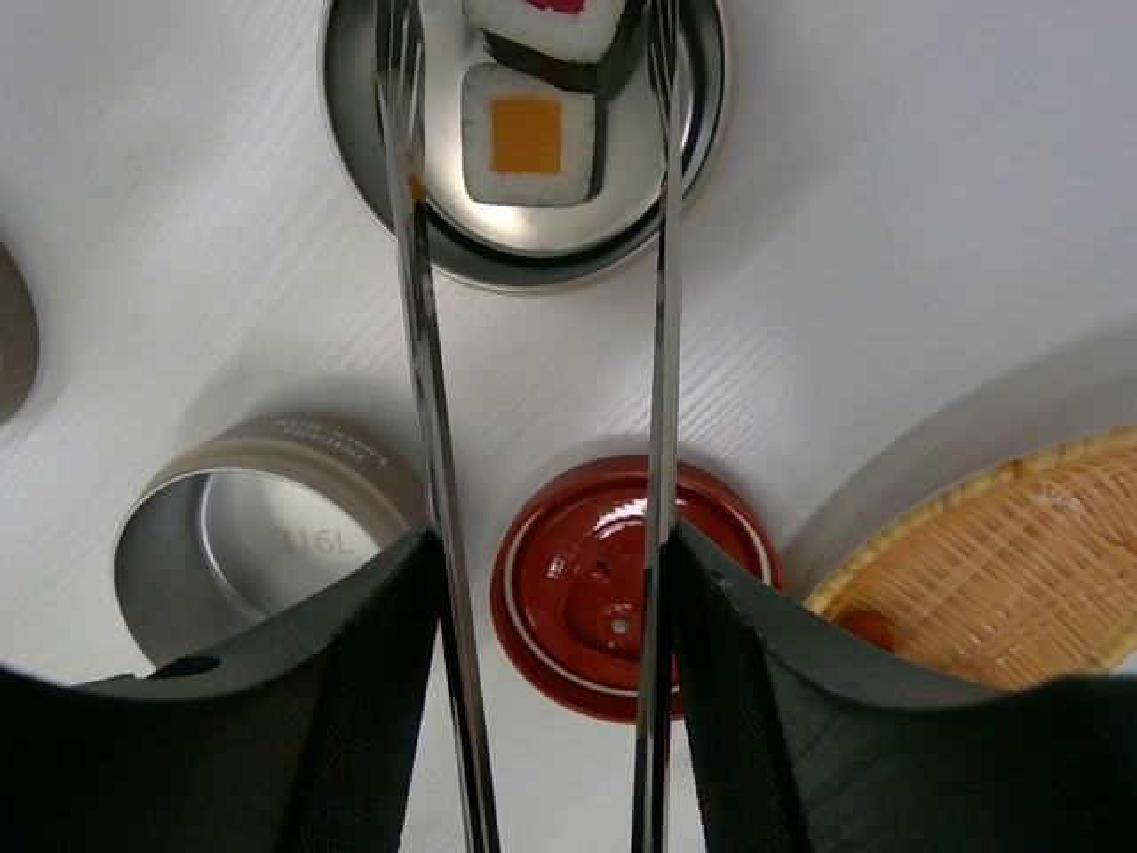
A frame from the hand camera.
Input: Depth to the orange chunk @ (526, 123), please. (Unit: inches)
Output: 8.1 in
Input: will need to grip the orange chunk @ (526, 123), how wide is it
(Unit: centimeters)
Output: 2.0 cm
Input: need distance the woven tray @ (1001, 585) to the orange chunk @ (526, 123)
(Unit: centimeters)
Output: 24.7 cm
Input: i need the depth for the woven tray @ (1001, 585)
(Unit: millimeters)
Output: 272 mm
